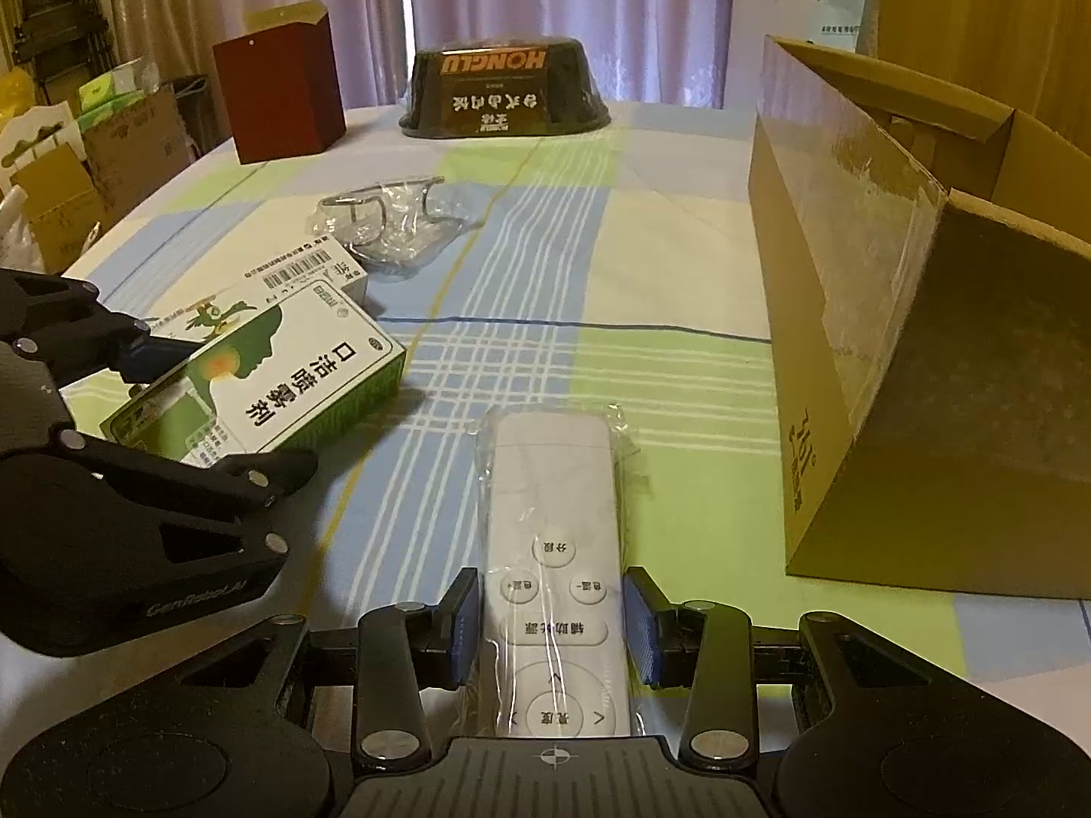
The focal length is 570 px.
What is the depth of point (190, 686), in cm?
6.3
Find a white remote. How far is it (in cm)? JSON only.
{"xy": [553, 658], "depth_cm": 12.2}
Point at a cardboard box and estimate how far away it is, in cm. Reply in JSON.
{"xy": [277, 75], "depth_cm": 40.1}
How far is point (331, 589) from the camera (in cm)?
17.0
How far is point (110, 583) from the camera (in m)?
0.084
